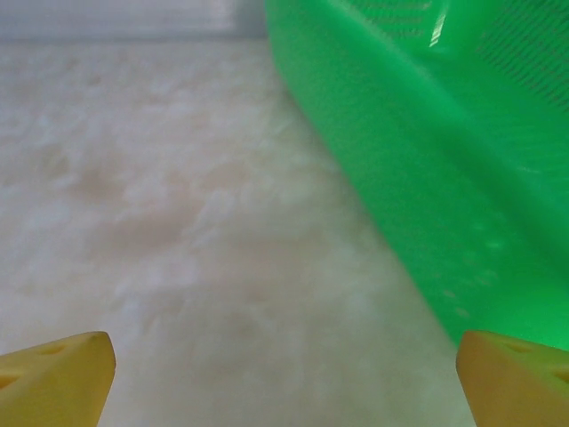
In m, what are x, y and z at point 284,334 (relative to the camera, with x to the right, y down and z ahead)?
(0.000, 0.055, 0.164)

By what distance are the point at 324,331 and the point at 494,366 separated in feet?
0.305

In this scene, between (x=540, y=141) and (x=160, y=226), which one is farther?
(x=540, y=141)

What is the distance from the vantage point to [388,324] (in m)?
0.169

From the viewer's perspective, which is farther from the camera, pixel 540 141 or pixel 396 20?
pixel 396 20

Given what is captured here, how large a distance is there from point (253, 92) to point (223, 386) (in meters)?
0.241

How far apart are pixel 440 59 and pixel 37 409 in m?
0.390

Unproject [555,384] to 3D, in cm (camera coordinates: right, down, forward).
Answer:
(5.0, 3.1, 6.4)

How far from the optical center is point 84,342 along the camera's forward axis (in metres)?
0.081

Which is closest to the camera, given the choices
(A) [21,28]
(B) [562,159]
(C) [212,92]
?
(B) [562,159]

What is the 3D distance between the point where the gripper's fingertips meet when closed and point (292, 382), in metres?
0.067

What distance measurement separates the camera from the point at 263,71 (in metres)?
0.332

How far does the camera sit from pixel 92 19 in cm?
38.2

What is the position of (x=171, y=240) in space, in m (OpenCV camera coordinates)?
(-0.064, 0.013, 0.198)

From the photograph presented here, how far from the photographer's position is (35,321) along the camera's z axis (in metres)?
0.164

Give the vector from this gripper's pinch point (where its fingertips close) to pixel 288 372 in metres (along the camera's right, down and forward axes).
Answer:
(0.001, 0.033, 0.060)

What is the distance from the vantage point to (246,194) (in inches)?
8.82

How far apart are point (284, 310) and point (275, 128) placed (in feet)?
0.498

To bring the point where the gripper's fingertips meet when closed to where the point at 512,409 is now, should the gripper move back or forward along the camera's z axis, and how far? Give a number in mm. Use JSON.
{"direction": "back", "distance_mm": 19}

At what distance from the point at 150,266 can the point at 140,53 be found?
0.260 meters

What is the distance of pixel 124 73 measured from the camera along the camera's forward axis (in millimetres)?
322

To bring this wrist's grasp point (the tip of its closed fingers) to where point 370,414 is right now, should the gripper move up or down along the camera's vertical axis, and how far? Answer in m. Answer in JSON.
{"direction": "down", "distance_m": 0.046}

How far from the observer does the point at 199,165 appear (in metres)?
0.241

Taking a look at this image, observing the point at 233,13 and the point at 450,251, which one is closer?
the point at 450,251

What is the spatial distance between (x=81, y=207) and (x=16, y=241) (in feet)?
0.122

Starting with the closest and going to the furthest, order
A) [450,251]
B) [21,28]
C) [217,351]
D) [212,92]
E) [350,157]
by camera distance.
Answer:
1. [450,251]
2. [217,351]
3. [350,157]
4. [212,92]
5. [21,28]

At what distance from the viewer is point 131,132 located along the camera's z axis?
263mm
